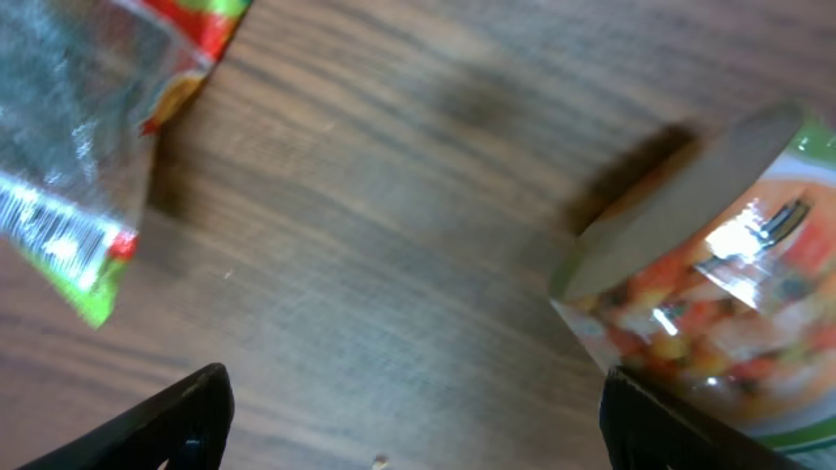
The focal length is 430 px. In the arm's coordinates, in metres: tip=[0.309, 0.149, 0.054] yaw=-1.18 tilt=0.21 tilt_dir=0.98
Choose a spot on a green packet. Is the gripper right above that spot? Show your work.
Green packet: pixel (109, 59)
Where the gripper would land: (435, 284)
Offset right in the image ≈ -0.087 m
Offset up in the image ≈ 0.075 m
Image right, in the arm's axes = (cos(yaw), sin(yaw)) = (cos(-1.18), sin(-1.18)) = (0.381, -0.925)
Image up, in the arm's axes = (-sin(yaw), cos(yaw)) = (0.925, 0.381)
Move = offset right × image right + offset up × image up = -0.087 × (0.381, -0.925) + 0.075 × (0.925, 0.381) = (0.036, 0.109) m
Goal = tip + move = (0.309, 0.149) + (0.036, 0.109) = (0.345, 0.258) m
Distance to move = √(0.036² + 0.109²) = 0.115 m
Lined up (within 0.02 m)? 0.115 ≥ 0.02, so no
